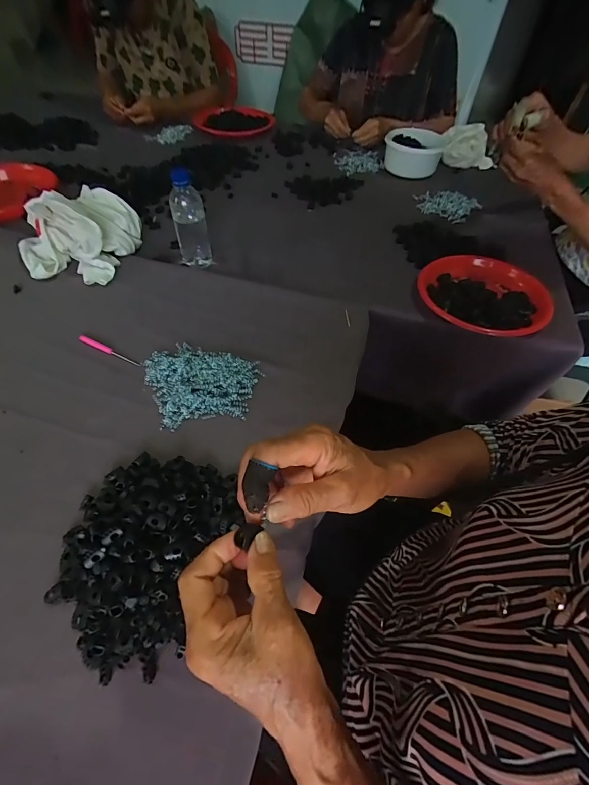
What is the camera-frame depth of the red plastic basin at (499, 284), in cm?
66.4
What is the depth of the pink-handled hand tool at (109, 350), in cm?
56.1
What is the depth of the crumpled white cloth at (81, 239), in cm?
69.5
